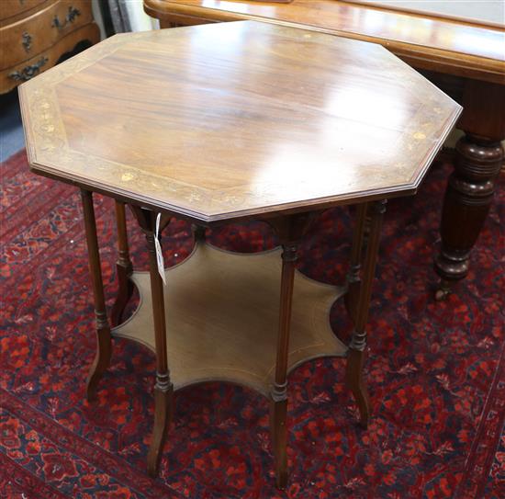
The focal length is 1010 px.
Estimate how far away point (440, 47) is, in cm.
218.4
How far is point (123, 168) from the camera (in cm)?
180.5
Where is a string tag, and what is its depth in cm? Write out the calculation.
Location: (159, 251)
Edges: (158, 213), (163, 285)
Span in the image = √((163 - 158)² + (285 - 213)²) = 72 px
Physical span ≈ 13.7 cm
Depth = focal length × physical span / span in the image = 1010 × 13.7 / 72 = 192.2 cm
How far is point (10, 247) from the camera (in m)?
2.85
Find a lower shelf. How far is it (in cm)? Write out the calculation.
Location: (233, 318)
Edges: (116, 327), (329, 322)
Span in the image = √((329 - 116)² + (327 - 322)²) = 213 px
Physical span ≈ 49.5 cm
Depth = focal length × physical span / span in the image = 1010 × 49.5 / 213 = 234.7 cm
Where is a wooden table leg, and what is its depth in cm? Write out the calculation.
Location: (279, 387)
Edges: (276, 483), (290, 216)
Span in the image = √((290 - 276)² + (483 - 216)²) = 267 px
Physical span ≈ 53.0 cm
Depth = focal length × physical span / span in the image = 1010 × 53.0 / 267 = 200.5 cm
